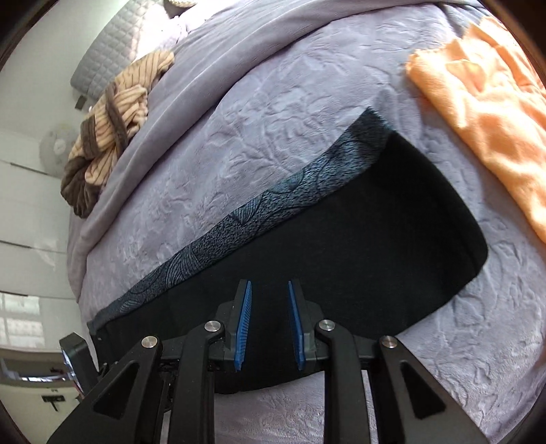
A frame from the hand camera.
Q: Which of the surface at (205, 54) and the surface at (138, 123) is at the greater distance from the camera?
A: surface at (138, 123)
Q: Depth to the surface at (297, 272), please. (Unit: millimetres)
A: 152
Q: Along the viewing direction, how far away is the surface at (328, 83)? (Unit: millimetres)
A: 165
